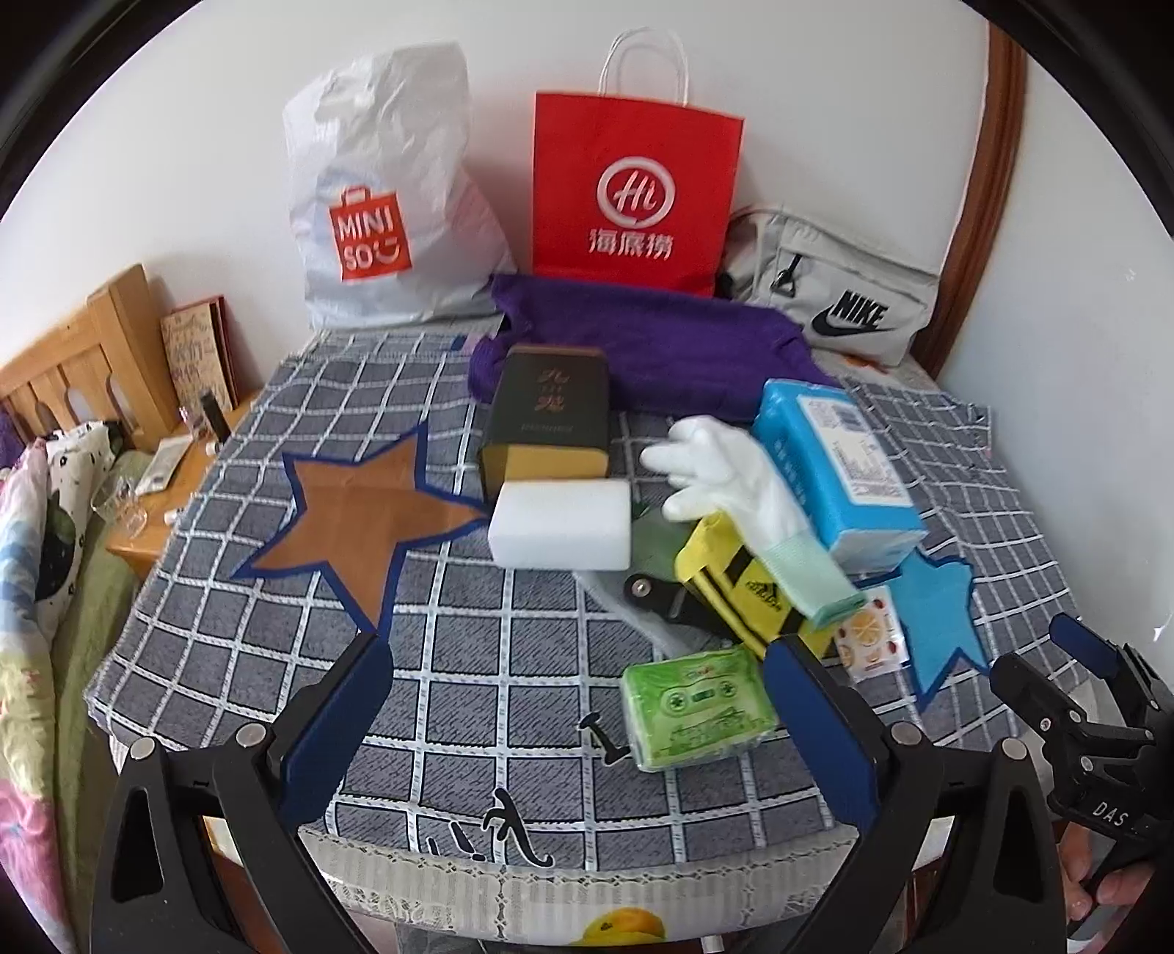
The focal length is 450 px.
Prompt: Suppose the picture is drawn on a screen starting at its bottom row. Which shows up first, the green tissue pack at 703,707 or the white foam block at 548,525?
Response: the green tissue pack

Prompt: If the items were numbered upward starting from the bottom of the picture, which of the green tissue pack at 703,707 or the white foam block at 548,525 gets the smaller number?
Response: the green tissue pack

